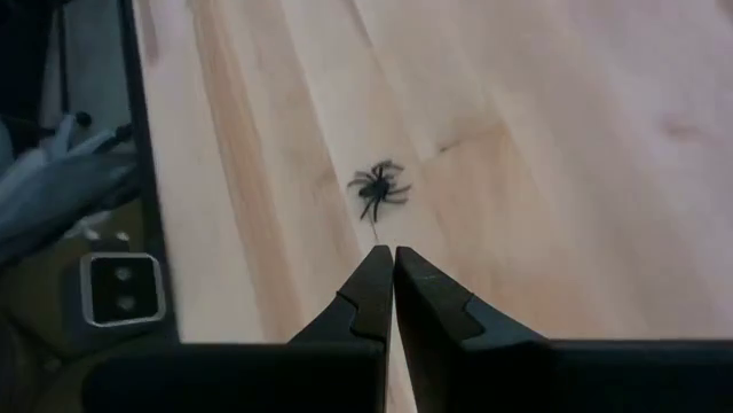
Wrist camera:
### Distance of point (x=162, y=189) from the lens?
Looks like 27.1 cm.

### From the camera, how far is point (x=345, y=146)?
Roughly 20.7 cm.

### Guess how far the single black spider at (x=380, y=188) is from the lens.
19.3 cm from the camera.

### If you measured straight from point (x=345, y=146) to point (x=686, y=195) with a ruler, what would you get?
My estimate is 15.0 cm.

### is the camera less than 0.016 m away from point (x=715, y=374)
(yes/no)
No.

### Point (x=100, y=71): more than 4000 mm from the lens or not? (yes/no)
No.

